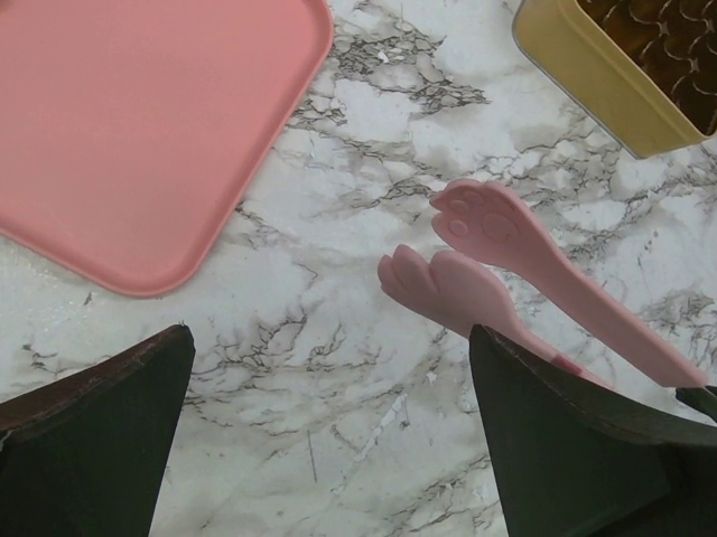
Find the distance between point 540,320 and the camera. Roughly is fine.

about 38cm

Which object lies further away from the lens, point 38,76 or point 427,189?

point 427,189

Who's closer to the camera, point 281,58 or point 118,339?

point 118,339

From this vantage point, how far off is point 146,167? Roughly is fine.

about 26cm

